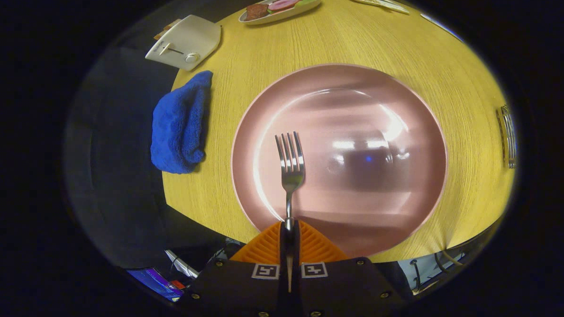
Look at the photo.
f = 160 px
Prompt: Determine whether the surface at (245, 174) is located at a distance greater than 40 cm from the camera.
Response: No.

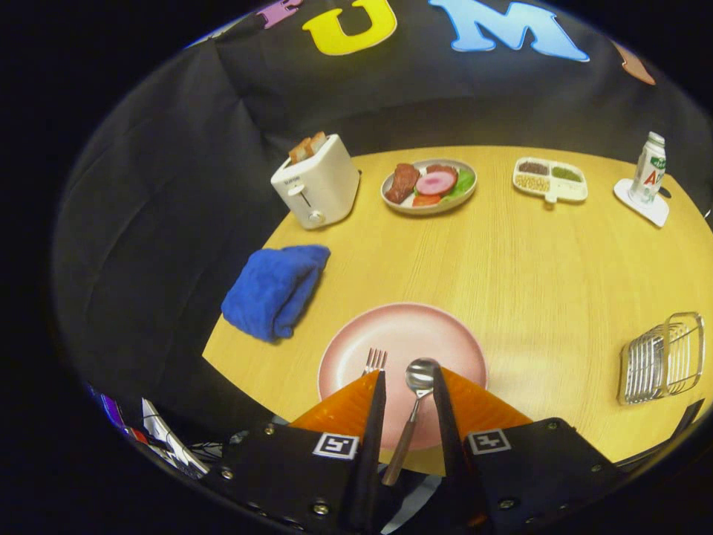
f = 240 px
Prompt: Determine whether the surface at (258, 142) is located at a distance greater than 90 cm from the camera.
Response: No.

